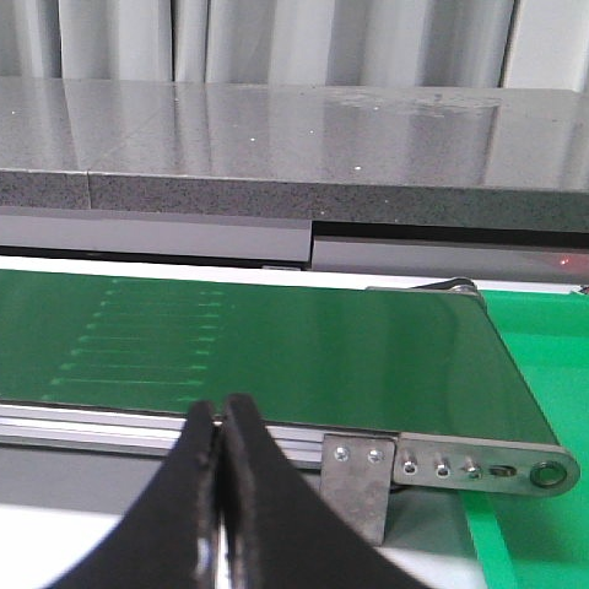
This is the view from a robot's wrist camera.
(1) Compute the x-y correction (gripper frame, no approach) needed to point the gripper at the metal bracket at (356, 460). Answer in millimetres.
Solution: right 65 mm and down 115 mm
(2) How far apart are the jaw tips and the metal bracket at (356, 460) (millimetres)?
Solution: approx 200 mm
